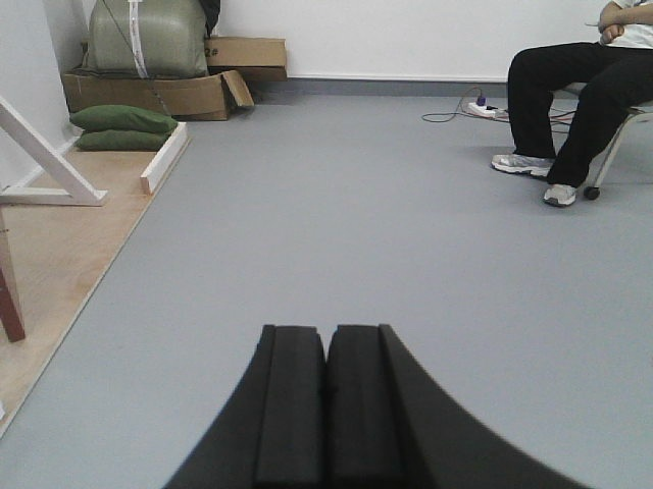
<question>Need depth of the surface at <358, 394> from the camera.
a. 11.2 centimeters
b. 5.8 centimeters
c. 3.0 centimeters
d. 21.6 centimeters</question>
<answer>a</answer>
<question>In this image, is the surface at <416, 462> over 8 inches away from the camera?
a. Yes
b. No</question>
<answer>b</answer>
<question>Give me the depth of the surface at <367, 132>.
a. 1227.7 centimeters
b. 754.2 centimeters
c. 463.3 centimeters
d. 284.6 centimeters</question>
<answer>d</answer>
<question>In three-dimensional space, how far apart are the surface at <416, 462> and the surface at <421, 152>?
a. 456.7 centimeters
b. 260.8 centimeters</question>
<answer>b</answer>
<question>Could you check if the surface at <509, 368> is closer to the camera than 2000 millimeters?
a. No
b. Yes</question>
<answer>b</answer>
